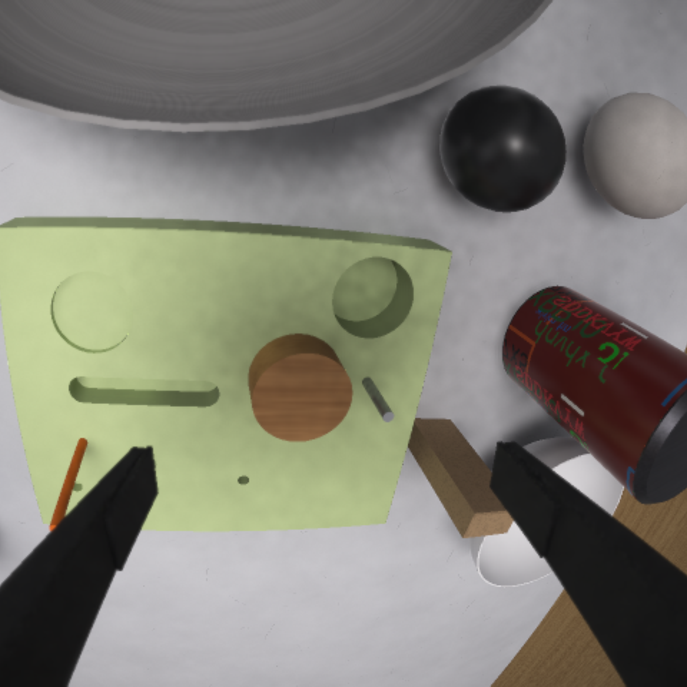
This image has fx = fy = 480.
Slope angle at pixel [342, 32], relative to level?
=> 36 degrees
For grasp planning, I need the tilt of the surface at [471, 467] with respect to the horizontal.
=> 90 degrees
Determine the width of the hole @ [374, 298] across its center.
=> 4 centimeters
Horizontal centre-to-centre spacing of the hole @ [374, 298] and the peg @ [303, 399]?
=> 5 centimeters
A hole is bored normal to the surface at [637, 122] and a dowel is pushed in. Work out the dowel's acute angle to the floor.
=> 29 degrees
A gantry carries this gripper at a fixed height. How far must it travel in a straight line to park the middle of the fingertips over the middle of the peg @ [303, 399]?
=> 2 centimeters
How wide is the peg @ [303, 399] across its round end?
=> 4 centimeters
